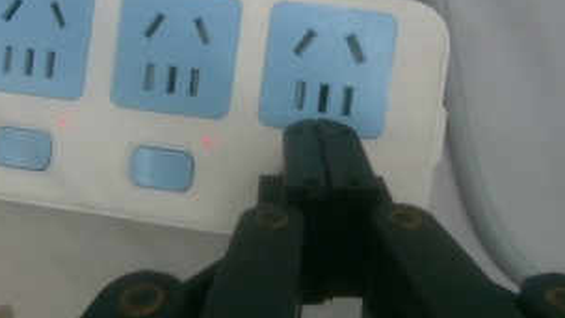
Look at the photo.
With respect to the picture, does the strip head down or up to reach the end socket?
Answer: Up
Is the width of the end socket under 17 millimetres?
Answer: No
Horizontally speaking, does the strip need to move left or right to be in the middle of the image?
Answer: Left
